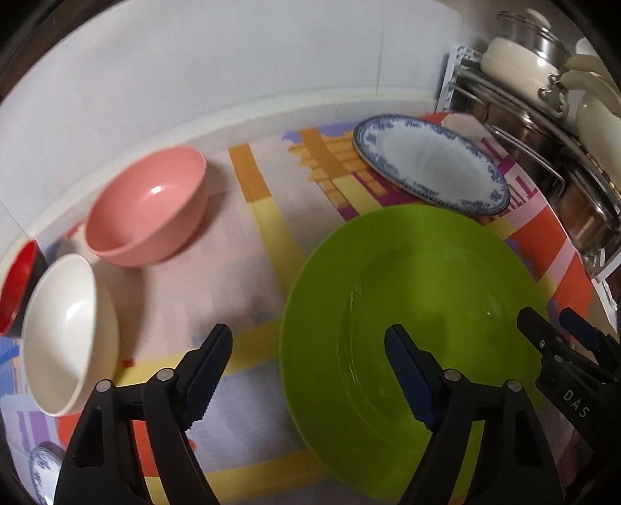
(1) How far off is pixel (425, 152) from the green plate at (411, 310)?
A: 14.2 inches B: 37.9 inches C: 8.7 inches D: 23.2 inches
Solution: C
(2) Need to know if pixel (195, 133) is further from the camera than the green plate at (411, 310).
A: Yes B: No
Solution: A
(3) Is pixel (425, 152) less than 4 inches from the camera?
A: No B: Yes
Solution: A
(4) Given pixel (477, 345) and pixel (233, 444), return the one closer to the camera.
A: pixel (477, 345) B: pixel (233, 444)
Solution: B
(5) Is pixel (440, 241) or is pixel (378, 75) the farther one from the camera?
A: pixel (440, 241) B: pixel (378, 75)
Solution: B
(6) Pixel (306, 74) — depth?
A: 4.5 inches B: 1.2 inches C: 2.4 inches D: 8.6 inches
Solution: D
